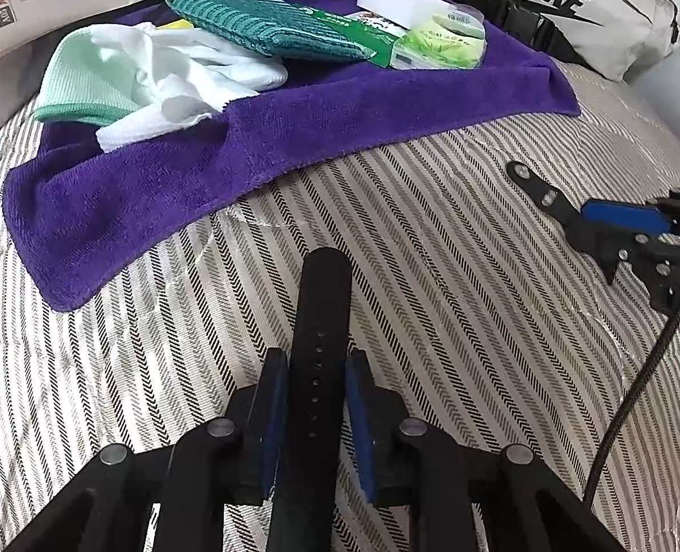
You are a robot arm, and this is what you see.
Please tell me whether the white block seen at (401,1) or the point at (224,203) is farther from the camera.
The white block seen at (401,1) sits farther back.

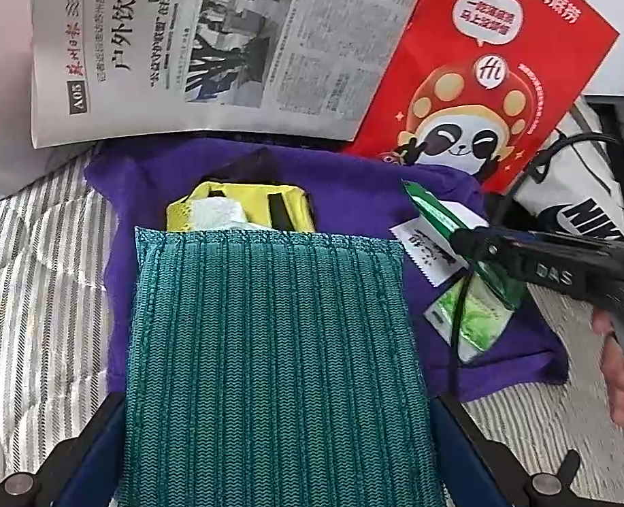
Please tell me whether the teal knitted cushion seen at (282,413) or the purple cloth seen at (357,195) is farther from the camera.
The purple cloth sits farther back.

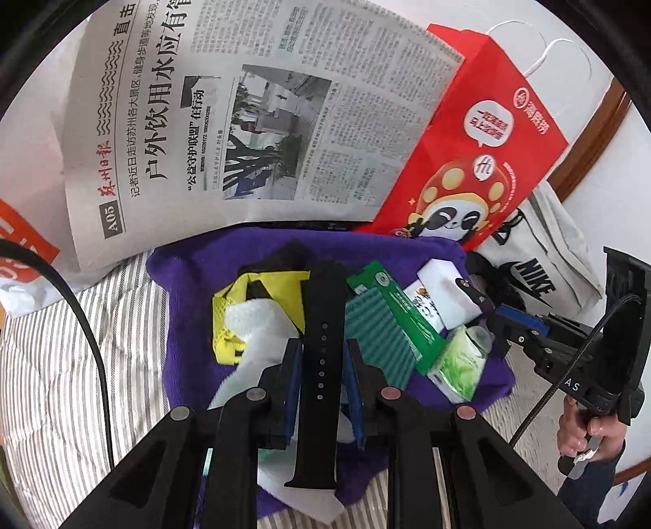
Please tell me whether the purple fleece cloth seen at (191,366) or the green plastic packet seen at (407,315) is farther from the camera.
The green plastic packet sits farther back.

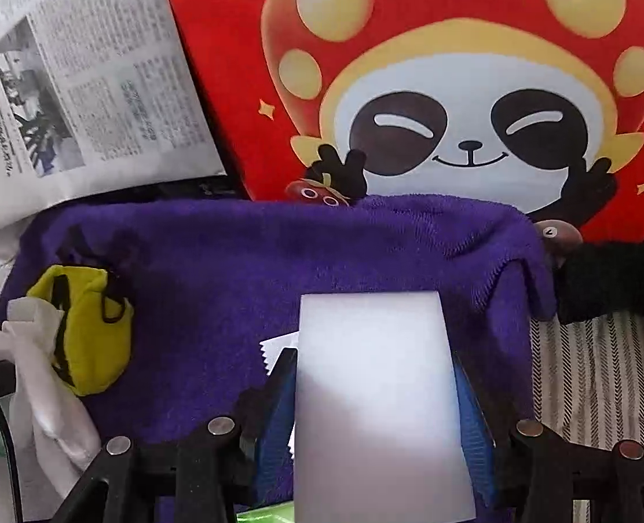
Please tell me whether the point at (549,395) or the white sponge seen at (376,395) is farther from the camera.
The point at (549,395) sits farther back.

